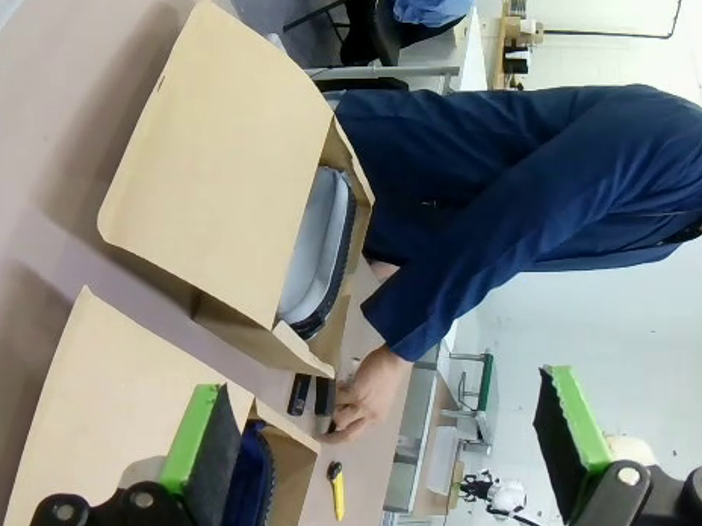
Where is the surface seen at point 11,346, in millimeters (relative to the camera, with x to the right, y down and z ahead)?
(-227, 58, 316)

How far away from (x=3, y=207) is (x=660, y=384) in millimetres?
4113

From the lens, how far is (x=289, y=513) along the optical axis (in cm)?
57.8

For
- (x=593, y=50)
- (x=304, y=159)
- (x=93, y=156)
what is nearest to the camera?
(x=93, y=156)

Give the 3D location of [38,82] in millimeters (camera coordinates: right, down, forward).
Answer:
(-212, -119, 315)

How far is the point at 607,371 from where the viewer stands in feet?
12.006

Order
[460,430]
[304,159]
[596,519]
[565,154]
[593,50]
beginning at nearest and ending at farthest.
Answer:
[596,519], [304,159], [565,154], [460,430], [593,50]

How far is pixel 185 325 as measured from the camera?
0.498 metres

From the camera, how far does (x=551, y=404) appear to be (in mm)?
129

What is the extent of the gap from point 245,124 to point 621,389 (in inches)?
151.64

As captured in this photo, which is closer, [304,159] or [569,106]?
[304,159]

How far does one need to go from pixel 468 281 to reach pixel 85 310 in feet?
1.511

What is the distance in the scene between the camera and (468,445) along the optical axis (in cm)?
279.4

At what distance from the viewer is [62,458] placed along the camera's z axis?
287 millimetres

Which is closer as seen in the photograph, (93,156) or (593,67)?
(93,156)

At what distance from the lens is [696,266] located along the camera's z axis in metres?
3.246

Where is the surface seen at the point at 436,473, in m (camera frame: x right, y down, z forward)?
(0.370, 0.938, 2.293)

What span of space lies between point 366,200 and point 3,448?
0.504 meters

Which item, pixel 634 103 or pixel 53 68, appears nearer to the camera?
pixel 53 68

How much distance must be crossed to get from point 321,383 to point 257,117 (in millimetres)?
419

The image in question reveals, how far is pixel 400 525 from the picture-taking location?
2.148 meters

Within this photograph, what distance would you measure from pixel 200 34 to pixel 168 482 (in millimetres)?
391

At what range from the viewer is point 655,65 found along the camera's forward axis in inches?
125.88
